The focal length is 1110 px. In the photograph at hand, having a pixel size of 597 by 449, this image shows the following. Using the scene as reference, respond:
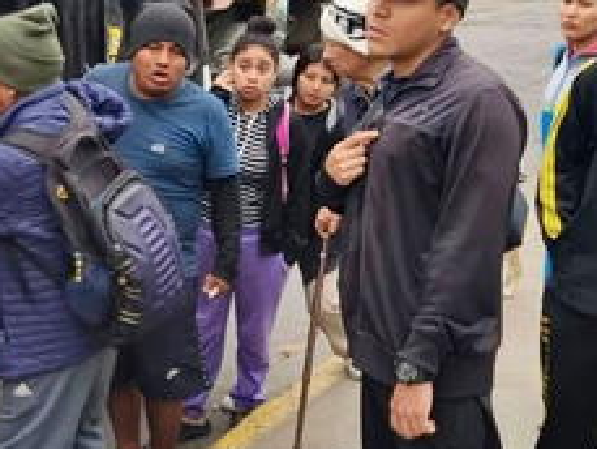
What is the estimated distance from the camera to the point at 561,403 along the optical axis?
3.48 meters

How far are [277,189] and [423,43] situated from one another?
184 centimetres

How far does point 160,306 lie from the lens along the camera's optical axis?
280 cm

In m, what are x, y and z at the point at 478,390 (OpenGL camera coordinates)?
(0.37, -0.35, -2.45)

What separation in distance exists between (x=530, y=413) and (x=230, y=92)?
5.73 feet

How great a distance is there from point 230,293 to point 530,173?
17.8 feet

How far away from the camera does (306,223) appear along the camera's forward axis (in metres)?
4.27

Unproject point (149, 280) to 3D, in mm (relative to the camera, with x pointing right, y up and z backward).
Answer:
(-366, -139, -2738)

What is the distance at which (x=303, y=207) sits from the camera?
13.9 ft

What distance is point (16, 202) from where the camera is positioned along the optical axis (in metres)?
2.61

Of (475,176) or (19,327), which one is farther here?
(19,327)

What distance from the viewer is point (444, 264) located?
2.31 meters

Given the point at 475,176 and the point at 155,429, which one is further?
the point at 155,429

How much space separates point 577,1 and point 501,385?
163 centimetres

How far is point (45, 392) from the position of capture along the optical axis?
2.82m

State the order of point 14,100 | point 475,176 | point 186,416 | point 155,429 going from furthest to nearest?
point 186,416 → point 155,429 → point 14,100 → point 475,176

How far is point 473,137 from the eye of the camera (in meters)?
2.30

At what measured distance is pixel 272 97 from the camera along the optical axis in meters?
4.38

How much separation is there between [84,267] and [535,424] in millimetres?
2450

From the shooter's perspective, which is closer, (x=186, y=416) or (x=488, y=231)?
(x=488, y=231)

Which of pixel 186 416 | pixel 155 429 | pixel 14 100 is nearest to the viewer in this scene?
pixel 14 100

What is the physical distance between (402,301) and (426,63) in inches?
19.7

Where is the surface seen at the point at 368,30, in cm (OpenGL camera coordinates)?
(15, 42, -246)
